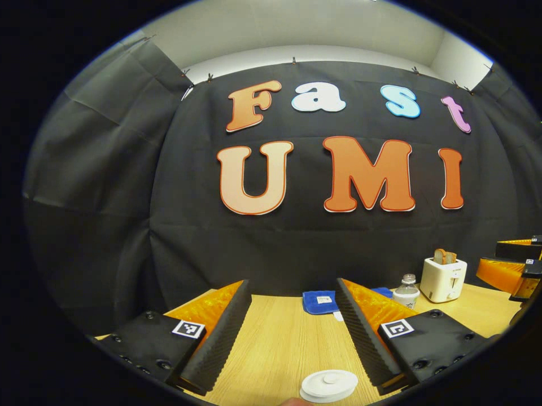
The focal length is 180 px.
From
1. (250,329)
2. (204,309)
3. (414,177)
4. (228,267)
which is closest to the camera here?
(204,309)

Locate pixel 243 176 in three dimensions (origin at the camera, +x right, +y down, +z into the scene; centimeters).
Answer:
(-11.0, -11.6, 69.4)

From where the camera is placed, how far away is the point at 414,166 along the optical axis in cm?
51.9

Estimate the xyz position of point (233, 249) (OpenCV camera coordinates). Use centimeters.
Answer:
(-15.2, 20.8, 68.7)

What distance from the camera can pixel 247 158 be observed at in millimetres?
698

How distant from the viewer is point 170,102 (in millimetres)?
779

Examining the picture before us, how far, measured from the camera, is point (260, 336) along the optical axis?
14.25 inches

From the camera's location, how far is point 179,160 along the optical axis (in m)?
0.736

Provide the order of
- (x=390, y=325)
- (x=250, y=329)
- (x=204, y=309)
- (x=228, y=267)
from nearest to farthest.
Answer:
(x=390, y=325) → (x=204, y=309) → (x=250, y=329) → (x=228, y=267)

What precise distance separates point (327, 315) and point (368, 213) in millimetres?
426

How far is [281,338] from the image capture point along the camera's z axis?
35.3 cm

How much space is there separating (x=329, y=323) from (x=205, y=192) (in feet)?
2.335

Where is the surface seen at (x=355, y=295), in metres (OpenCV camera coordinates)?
(0.060, 0.078, 0.105)

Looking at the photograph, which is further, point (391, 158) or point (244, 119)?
point (244, 119)

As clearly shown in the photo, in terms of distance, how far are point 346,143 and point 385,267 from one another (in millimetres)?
555

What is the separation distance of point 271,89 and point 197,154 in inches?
20.18

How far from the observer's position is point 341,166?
23.48 inches

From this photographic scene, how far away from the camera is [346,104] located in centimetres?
63.2

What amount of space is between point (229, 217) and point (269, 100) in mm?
631

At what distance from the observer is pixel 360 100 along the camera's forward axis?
62.0 centimetres

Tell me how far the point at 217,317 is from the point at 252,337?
42.4 cm

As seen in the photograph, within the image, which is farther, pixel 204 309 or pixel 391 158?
pixel 391 158
